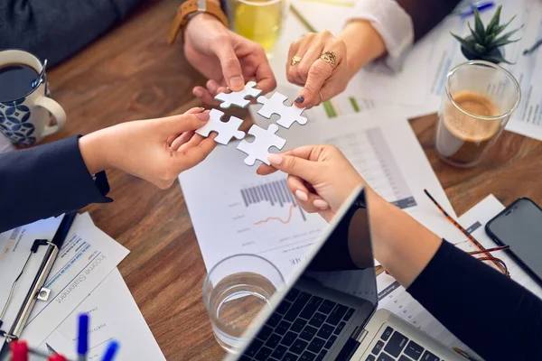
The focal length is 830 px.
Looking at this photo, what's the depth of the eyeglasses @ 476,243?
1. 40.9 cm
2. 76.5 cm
2
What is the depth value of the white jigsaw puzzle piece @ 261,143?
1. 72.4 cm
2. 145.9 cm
1
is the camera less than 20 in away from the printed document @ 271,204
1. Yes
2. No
2
